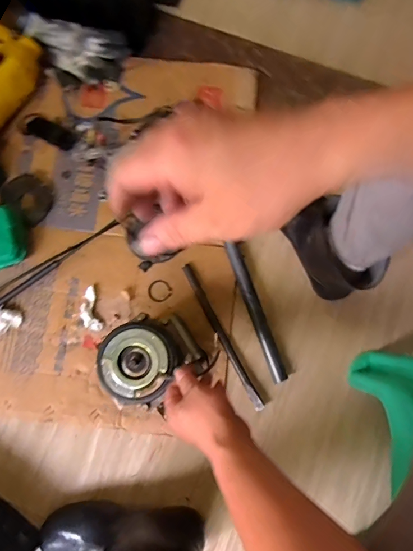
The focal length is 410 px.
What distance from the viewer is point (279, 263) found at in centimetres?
72.7

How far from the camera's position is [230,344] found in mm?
701

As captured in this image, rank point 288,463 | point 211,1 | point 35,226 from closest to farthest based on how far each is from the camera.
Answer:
point 288,463, point 35,226, point 211,1

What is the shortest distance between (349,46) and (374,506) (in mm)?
902

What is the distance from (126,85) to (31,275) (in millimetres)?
403

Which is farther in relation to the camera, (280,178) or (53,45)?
(53,45)

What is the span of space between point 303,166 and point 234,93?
2.075 ft

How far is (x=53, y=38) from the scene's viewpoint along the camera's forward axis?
2.499 ft

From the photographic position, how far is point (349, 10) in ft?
2.790

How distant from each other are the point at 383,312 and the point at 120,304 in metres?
0.467

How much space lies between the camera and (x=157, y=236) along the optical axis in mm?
248

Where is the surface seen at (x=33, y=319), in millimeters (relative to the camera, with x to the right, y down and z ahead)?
(-298, 76, 703)

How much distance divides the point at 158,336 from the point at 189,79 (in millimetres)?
516

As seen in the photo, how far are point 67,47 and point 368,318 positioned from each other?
0.753m

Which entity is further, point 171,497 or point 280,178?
point 171,497

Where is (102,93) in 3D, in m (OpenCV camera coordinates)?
(-0.201, -0.352, 0.789)

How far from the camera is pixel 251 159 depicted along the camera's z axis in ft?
0.690

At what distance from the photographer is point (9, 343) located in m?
0.696

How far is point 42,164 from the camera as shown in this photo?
0.764 metres

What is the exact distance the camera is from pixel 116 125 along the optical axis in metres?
0.768

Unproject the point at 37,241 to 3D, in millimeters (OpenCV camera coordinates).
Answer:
(-300, -60, 722)

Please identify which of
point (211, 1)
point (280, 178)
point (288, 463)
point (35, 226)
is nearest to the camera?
point (280, 178)

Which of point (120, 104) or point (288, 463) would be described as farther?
point (120, 104)
